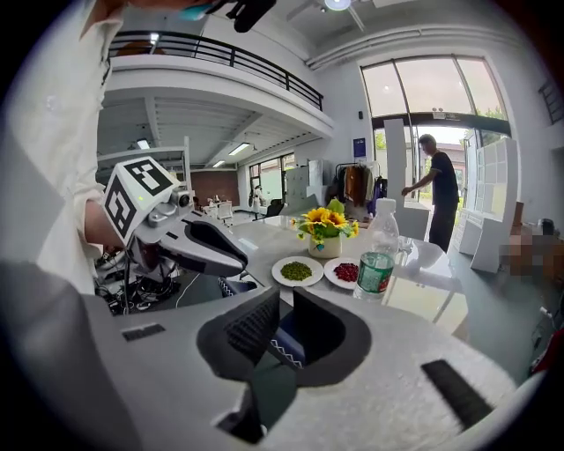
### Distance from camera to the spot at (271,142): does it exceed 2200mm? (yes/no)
Yes

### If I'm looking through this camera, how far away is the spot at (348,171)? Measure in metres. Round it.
2.76m

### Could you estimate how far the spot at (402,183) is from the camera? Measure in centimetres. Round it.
135cm

